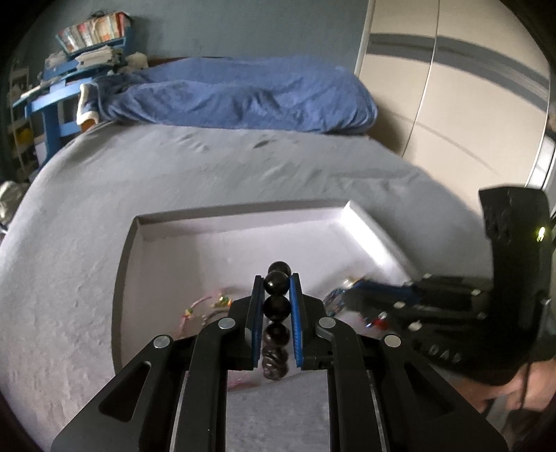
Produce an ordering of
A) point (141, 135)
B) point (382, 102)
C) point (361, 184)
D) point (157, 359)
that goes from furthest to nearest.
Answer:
point (382, 102)
point (141, 135)
point (361, 184)
point (157, 359)

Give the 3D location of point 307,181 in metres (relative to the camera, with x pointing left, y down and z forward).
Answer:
(-0.059, -0.097, 0.424)

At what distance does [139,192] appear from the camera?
305 millimetres

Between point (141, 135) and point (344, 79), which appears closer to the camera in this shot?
point (141, 135)

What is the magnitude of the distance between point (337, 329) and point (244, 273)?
15.6cm

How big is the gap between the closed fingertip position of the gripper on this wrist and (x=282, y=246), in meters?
0.13

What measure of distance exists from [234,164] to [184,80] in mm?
673

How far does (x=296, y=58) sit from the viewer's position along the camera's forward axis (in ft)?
3.03

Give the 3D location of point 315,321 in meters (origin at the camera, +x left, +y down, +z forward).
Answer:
(-0.015, 0.037, 0.081)

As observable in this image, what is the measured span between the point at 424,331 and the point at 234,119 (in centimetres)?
88.4

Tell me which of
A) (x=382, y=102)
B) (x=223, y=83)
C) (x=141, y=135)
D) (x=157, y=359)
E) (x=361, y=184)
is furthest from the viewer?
(x=382, y=102)

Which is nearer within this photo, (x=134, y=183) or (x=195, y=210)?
(x=195, y=210)

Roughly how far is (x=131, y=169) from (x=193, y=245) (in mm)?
290

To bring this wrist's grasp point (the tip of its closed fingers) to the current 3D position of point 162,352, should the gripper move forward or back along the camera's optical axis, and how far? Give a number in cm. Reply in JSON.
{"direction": "back", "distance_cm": 7.2}

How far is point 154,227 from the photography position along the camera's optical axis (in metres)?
0.22

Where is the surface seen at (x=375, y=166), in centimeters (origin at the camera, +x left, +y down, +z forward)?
(-31.0, -20.2, 61.2)

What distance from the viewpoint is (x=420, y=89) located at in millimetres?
999

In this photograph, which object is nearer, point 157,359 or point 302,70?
point 157,359

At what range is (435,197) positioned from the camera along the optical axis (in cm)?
50.1

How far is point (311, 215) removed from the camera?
0.967 feet

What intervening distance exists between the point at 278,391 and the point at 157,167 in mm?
438

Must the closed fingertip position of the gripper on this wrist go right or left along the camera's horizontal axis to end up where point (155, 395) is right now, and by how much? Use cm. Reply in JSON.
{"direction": "left", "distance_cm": 3.5}

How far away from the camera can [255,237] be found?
261 millimetres

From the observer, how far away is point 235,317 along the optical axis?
84mm

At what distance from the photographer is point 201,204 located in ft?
1.01

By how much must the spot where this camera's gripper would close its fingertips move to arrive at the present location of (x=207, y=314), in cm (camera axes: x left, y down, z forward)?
(6.3, 4.0, 4.1)

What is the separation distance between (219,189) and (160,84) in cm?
74.3
